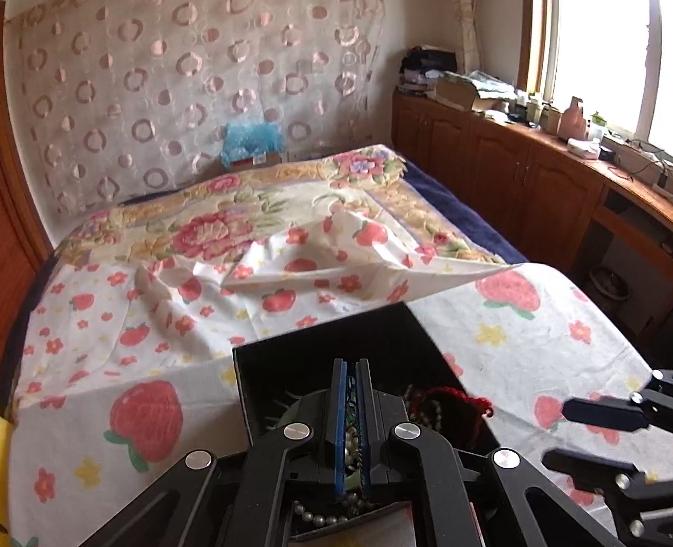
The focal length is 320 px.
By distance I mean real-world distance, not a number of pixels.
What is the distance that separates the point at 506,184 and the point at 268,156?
1.283m

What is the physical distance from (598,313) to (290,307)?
56.8cm

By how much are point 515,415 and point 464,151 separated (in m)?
1.608

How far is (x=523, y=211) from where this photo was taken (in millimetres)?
1260

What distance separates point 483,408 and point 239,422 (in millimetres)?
172

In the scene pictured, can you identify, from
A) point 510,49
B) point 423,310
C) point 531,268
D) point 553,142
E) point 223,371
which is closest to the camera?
point 223,371

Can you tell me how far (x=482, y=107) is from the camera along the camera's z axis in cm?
135.0

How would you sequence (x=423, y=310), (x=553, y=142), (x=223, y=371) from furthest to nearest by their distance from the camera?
(x=553, y=142)
(x=423, y=310)
(x=223, y=371)

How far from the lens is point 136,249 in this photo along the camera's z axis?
888mm

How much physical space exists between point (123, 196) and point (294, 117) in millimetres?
1176

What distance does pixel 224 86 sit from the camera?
1534 mm

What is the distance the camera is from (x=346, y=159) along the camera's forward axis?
1288mm

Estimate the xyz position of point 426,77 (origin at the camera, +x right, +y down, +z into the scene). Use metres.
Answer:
(0.546, -1.241, 1.657)

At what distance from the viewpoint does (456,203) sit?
3.404 ft

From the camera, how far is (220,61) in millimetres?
1419

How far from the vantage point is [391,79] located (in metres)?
1.831

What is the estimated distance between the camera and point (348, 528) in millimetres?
152

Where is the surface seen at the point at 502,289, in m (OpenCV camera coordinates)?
(0.184, 0.016, 0.316)

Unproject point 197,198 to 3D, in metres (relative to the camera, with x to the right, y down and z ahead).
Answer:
(-0.536, -0.294, 1.114)

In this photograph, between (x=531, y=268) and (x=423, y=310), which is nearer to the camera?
(x=423, y=310)

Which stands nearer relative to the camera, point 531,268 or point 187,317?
point 531,268

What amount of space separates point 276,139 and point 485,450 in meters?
1.904

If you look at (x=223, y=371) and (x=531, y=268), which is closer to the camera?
(x=223, y=371)
